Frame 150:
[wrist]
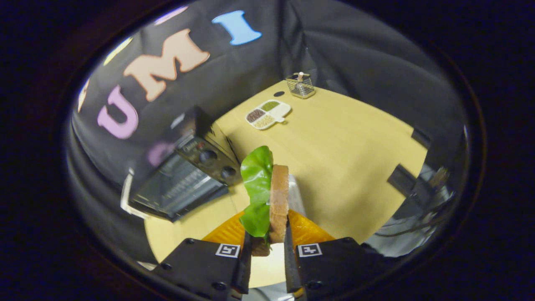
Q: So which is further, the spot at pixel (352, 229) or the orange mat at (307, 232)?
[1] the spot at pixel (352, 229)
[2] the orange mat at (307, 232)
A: 1
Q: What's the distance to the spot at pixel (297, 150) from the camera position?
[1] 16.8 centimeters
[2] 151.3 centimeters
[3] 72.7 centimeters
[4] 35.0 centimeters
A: 4
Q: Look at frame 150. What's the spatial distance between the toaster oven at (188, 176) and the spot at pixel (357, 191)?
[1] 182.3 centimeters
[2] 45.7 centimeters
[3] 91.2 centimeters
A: 2
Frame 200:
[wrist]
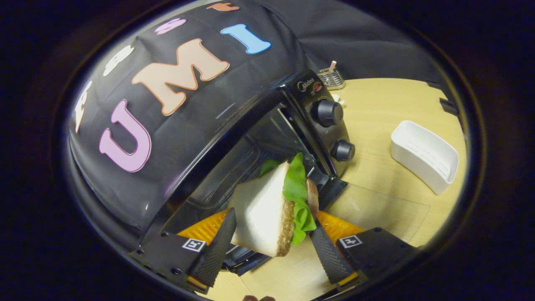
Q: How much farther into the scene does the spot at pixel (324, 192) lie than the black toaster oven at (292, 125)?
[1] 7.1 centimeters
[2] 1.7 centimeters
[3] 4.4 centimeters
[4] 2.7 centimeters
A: 3
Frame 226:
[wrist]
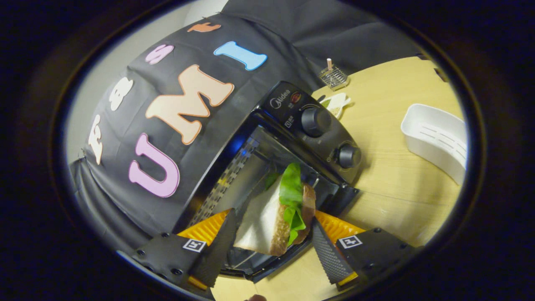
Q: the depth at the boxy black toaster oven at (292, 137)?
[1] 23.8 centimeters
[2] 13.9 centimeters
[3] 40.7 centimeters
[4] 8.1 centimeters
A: 2
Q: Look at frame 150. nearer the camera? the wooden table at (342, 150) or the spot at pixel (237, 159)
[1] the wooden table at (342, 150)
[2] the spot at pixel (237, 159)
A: 1
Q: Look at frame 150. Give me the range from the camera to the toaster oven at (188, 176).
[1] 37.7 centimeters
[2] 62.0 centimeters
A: 1
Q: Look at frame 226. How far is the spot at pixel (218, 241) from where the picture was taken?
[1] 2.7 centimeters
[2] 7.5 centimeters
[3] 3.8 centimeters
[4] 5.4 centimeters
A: 2
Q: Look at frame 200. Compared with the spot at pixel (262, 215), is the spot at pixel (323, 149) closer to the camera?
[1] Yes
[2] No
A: 2
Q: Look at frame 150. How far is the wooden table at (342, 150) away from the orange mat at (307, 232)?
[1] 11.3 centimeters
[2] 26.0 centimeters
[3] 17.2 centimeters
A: 2
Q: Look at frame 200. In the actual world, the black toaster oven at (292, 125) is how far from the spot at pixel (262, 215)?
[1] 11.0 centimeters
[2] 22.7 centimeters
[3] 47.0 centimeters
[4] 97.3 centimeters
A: 1
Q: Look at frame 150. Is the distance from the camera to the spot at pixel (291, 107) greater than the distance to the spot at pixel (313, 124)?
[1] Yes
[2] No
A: 1
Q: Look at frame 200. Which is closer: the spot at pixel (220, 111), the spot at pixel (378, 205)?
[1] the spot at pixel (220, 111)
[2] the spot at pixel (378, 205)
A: 2
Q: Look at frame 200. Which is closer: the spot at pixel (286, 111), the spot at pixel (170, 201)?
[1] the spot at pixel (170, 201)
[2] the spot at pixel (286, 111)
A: 1
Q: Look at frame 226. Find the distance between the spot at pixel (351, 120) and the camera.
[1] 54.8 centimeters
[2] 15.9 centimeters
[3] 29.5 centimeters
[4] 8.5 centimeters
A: 3
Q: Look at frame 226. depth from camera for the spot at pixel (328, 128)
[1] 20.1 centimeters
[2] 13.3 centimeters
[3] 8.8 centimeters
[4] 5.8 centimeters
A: 2
